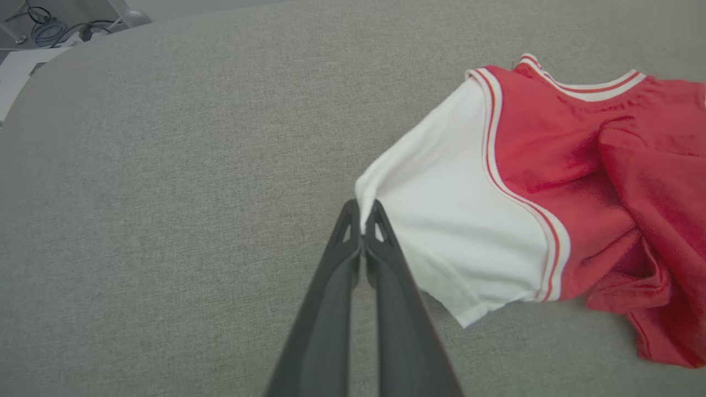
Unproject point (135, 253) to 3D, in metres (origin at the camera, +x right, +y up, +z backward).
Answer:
(-0.162, -0.048, -0.196)

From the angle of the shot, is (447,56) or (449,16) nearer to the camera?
(447,56)

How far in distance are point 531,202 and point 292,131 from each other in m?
0.184

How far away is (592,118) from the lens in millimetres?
209

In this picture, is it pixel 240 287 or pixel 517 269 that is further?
pixel 240 287

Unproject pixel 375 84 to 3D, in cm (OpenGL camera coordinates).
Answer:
(2.1, 9.8, -25.1)

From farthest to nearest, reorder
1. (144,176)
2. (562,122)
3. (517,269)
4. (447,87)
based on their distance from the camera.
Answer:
1. (447,87)
2. (144,176)
3. (562,122)
4. (517,269)

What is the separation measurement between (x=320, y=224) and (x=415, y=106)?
13.4 centimetres

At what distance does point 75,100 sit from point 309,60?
0.793 ft

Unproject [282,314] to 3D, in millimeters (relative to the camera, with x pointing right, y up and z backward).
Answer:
(-47, -85, -181)

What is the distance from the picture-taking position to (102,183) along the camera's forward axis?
0.218 meters

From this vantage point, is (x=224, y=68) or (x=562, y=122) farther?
(x=224, y=68)

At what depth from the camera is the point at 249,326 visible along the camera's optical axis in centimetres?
17.9

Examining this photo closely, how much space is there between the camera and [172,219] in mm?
204

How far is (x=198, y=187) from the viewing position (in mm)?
213

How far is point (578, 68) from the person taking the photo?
26.1cm

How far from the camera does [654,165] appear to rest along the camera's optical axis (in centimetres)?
16.1

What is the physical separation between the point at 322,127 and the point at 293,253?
0.108 meters

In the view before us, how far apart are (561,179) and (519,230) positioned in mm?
72

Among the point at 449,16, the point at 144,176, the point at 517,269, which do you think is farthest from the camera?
the point at 449,16

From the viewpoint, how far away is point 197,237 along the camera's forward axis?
0.199 metres

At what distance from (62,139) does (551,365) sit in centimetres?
44.7

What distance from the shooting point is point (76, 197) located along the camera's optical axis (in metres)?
0.215
